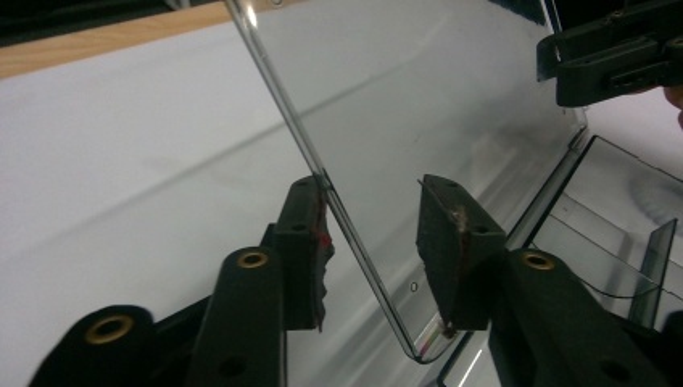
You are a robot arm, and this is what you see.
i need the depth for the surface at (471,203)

0.089 m

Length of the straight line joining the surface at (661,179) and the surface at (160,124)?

0.357 m

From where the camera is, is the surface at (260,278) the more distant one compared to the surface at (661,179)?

Nope

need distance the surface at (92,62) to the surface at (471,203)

0.278 m

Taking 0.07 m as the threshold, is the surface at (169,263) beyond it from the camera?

Yep

